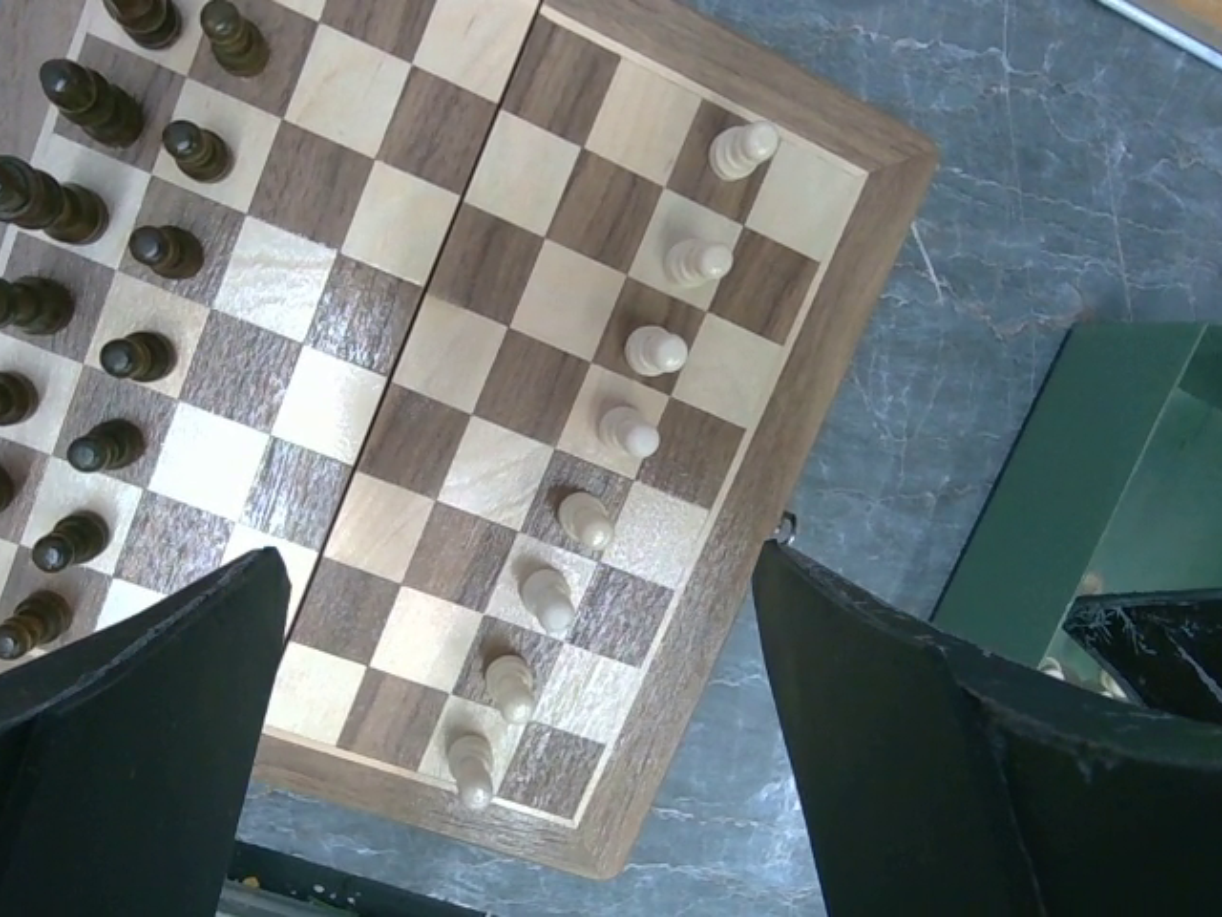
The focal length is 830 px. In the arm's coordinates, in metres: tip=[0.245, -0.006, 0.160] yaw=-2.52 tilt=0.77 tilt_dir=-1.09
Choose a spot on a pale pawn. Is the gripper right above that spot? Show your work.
Pale pawn: at (745, 144)
Spot straight below the gripper: (473, 472)
Gap right in the image ≈ 0.080 m
Gap up in the image ≈ 0.101 m
Image right, in the arm's axes = (cos(yaw), sin(yaw)) = (cos(-2.52), sin(-2.52)) = (-0.813, -0.582)
Image up, in the arm's axes = (-sin(yaw), cos(yaw)) = (0.582, -0.813)
Move = gap right × image right + gap up × image up = 0.080 × (-0.813, -0.582) + 0.101 × (0.582, -0.813) = (-0.006, -0.129) m
Target = tip + move = (0.245, -0.006) + (-0.006, -0.129) = (0.239, -0.135) m
Length of the move = √((-0.006)² + (-0.129)²) = 0.129 m
Lined up (within 0.02 m)? 0.129 ≥ 0.02, so no
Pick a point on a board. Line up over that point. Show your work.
Board: at (447, 214)
Spot straight below the gripper: (473, 472)
Gap right in the image ≈ -0.007 m
Gap up in the image ≈ 0.083 m
Image right, in the arm's axes = (cos(yaw), sin(yaw)) = (cos(-2.52), sin(-2.52)) = (-0.813, -0.582)
Image up, in the arm's axes = (-sin(yaw), cos(yaw)) = (0.582, -0.813)
Move = gap right × image right + gap up × image up = -0.007 × (-0.813, -0.582) + 0.083 × (0.582, -0.813) = (0.054, -0.063) m
Target = tip + move = (0.245, -0.006) + (0.054, -0.063) = (0.299, -0.069) m
Length of the move = √(0.054² + (-0.063)²) = 0.083 m
Lined up before moving (within 0.02 m)? 0.083 ≥ 0.02, so no
